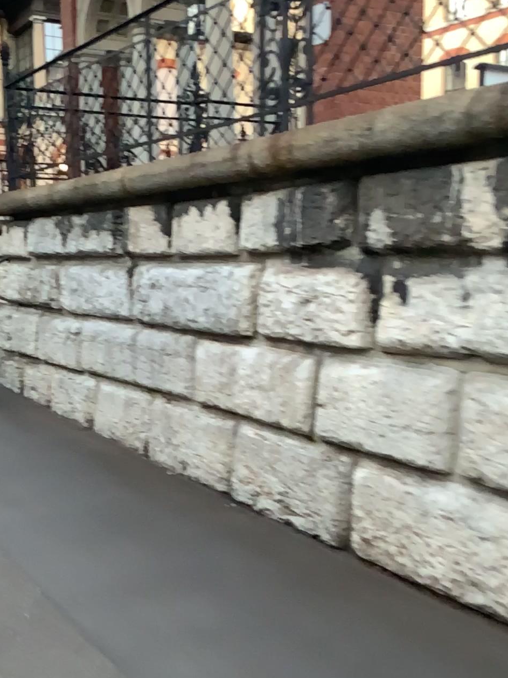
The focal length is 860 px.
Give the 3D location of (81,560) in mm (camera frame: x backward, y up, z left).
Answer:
(-3798, -993, 773)

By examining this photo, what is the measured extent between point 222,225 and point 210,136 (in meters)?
0.53

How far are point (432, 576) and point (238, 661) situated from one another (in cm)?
92

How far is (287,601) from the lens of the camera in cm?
345

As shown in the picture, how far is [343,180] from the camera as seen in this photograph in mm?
3985

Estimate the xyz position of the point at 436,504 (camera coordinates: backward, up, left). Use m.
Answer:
(-3.46, -0.66, -0.73)

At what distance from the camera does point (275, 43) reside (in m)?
4.43

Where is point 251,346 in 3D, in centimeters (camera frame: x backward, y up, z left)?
(-457, -4, 2)

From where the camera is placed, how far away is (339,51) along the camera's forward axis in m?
4.20

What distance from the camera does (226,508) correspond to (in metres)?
4.64

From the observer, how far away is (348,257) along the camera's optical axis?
12.9 ft

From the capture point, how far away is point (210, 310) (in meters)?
4.89

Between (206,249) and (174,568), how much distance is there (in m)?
1.94

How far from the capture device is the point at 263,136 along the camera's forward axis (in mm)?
4456

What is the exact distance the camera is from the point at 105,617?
128 inches
